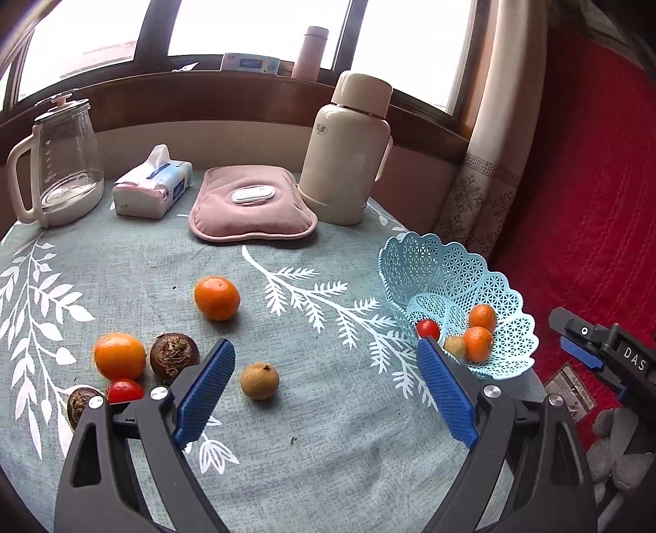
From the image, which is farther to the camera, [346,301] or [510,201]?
[510,201]

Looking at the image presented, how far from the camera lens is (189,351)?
0.525 ft

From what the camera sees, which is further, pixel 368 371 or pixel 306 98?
pixel 306 98

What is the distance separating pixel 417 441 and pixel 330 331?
5.07 inches

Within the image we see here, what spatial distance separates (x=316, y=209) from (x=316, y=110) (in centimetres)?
31.0

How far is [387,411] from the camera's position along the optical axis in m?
0.177

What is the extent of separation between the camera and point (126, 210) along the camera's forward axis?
10.95 inches

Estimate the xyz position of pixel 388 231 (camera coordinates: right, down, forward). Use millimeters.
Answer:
(106, -66, 415)

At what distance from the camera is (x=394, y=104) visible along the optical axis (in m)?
0.677

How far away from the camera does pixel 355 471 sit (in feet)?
0.437

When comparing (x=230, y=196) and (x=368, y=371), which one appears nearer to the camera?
(x=368, y=371)

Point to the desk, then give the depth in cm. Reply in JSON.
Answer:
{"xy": [328, 451], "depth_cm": 14.3}

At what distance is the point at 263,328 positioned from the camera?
8.43 inches

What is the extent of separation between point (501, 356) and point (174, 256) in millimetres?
386

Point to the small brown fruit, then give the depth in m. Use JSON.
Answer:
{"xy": [259, 381], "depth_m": 0.155}

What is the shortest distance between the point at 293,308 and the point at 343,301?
57 millimetres

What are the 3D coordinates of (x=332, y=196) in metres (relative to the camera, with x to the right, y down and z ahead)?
(0.011, -0.116, 0.382)

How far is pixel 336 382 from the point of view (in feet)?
0.625

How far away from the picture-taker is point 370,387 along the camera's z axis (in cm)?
19.2

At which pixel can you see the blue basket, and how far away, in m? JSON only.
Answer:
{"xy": [484, 283], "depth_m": 0.305}
